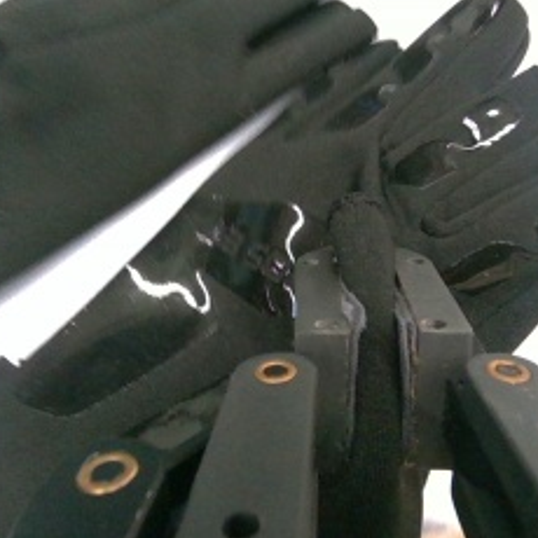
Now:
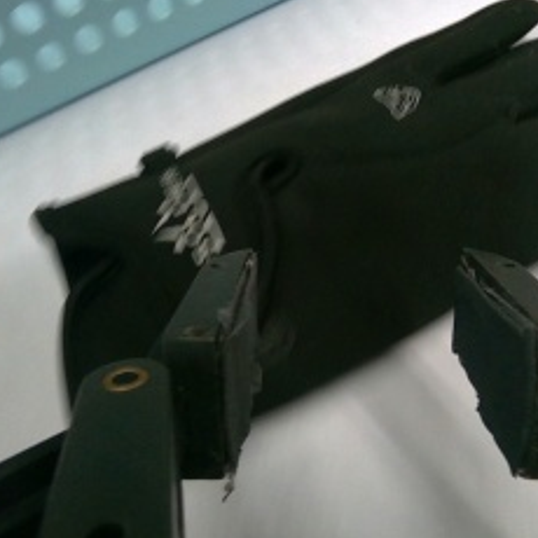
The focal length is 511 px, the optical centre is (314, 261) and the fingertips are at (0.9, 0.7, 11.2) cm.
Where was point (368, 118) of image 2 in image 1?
out of view
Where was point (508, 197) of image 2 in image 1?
[215, 64]
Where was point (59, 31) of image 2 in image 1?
out of view
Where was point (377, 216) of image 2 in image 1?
[81, 92]
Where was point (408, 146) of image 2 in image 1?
[113, 20]
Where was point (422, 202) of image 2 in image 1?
[125, 74]
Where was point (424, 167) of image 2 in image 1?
[127, 40]
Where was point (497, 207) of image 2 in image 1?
[203, 73]
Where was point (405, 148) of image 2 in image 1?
[110, 22]
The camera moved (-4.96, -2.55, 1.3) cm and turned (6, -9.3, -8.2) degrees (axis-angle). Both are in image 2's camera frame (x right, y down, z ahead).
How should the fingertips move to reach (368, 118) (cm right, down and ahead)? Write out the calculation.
Match in image 1: out of view, so can't triangulate
Depth by eye ≈ 15.3 cm
Right of the camera = (x − centre x) × depth / focal length = (368 − 314) × 15.3 / 511 = 1.6 cm
Down from the camera = (y − centre y) × depth / focal length = (118 − 261) × 15.3 / 511 = -4.3 cm
From the fingertips = (right, down, depth) − fingertips = (1.6, -4.3, 15.3) − (0.9, 0.7, 11.2) = (0.7, -5.0, 4.1) cm
Between the fingers? no
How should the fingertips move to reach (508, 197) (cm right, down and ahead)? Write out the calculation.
Match in image 1: (215, 64)
Lens distortion: small
With the camera's turn undone = (215, 64) rotated by (-6, 9.3, 8.2) degrees = (325, 120)
Shift in x = 325 − 508 = -183 px
Pixels from centre = 325 − 314 = 11 px
Depth = (focal length × move right − pixels from centre × move ahead) / shift = (511 × (-4.96) − 11 × 1.3) / (-183) = (-2534.56 − 14.3) / (-183) = -2548.86 / (-183) = 13.9 cm
Right of the camera = (x − centre x) × depth / focal length = (508 − 314) × 13.9 / 511 = 5.3 cm
Down from the camera = (y − centre y) × depth / focal length = (197 − 261) × 13.9 / 511 = -1.7 cm
From the fingertips = (right, down, depth) − fingertips = (5.3, -1.7, 13.9) − (0.9, 0.7, 11.2) = (4.4, -2.4, 2.7) cm
Between the fingers? no
